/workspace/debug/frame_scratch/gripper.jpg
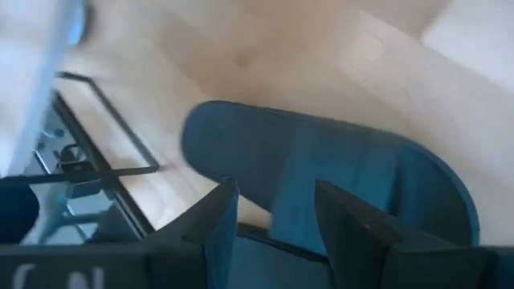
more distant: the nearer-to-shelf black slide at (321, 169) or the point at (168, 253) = The nearer-to-shelf black slide at (321, 169)
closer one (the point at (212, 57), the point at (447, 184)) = The point at (447, 184)
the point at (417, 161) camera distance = 17.9 cm
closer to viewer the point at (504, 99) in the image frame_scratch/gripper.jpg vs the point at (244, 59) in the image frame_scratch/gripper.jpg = The point at (504, 99) in the image frame_scratch/gripper.jpg
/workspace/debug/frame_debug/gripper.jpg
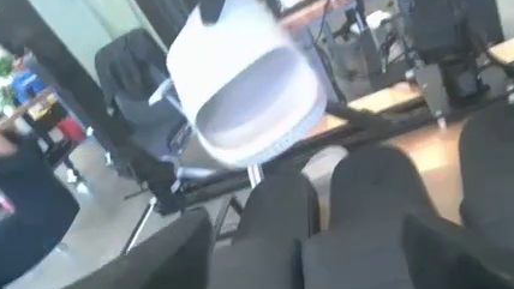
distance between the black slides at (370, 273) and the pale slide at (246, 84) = 17.0 cm
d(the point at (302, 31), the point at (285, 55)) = 153.1 cm
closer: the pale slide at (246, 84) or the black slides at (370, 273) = The black slides
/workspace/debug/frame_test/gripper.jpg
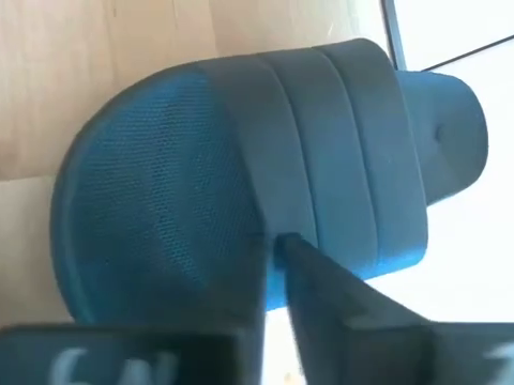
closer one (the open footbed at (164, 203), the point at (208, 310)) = The point at (208, 310)
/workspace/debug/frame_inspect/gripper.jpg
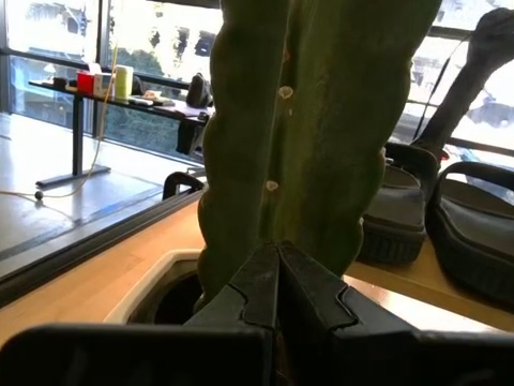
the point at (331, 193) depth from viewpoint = 12.1 cm
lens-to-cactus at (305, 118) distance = 11.4 cm
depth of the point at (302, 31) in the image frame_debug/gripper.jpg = 174.1 cm
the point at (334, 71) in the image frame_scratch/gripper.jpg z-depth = 21.6 cm
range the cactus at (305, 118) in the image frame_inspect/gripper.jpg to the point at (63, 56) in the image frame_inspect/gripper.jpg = 474.6 cm
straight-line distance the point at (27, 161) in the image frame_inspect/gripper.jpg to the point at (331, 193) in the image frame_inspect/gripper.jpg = 371.4 cm
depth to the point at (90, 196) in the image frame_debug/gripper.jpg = 367.2 cm
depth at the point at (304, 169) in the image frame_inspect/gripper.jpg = 11.9 cm
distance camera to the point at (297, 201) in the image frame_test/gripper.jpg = 11.4 cm
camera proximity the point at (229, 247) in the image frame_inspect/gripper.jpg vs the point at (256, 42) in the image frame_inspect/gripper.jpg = The point at (256, 42) in the image frame_inspect/gripper.jpg
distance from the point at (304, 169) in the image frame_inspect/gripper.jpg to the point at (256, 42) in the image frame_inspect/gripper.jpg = 4.3 cm
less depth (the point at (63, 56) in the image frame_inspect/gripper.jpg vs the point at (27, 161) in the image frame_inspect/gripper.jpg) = The point at (27, 161) in the image frame_inspect/gripper.jpg
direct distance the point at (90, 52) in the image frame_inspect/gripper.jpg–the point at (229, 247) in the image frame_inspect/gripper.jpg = 445.1 cm
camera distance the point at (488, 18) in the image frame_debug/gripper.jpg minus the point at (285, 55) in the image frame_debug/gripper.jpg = 191.0 cm
